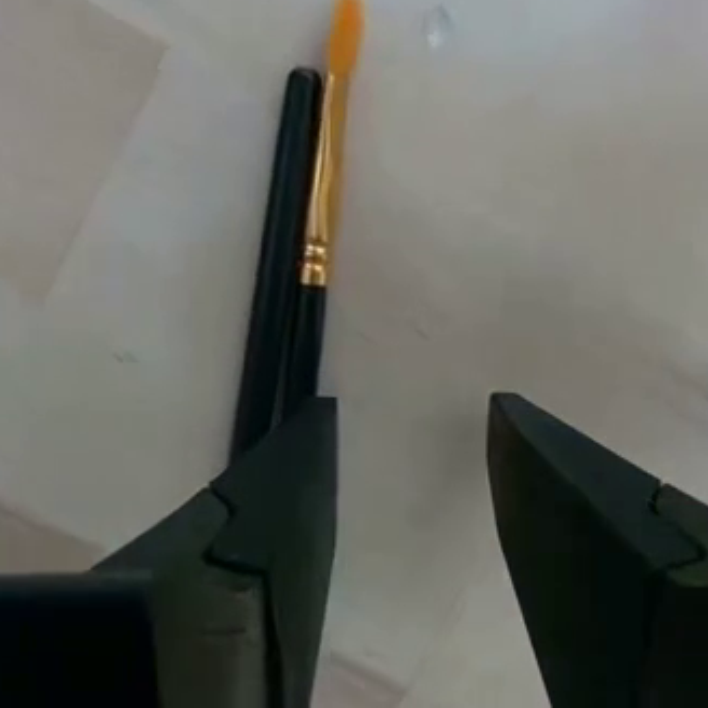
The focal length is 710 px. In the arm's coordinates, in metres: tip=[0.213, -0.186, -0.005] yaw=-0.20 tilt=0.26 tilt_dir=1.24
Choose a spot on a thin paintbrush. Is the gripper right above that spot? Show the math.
Thin paintbrush: pixel (348, 24)
Spot straight below the gripper: (424, 426)
Offset right in the picture ~ -0.013 m
Offset up in the picture ~ 0.063 m
Picture right, in the arm's axes = (cos(yaw), sin(yaw)) = (cos(-0.20), sin(-0.20)) = (0.980, -0.199)
Picture up, in the arm's axes = (-sin(yaw), cos(yaw)) = (0.199, 0.980)
Move = offset right * picture right + offset up * picture up = -0.013 * (0.980, -0.199) + 0.063 * (0.199, 0.980) = (0.000, 0.064) m
Target = tip + move = (0.213, -0.186) + (0.000, 0.064) = (0.213, -0.122) m
Length of the move = sqrt(0.000**2 + 0.064**2) = 0.064 m
Lined up (within 0.02 m)? 0.064 >= 0.02, so no
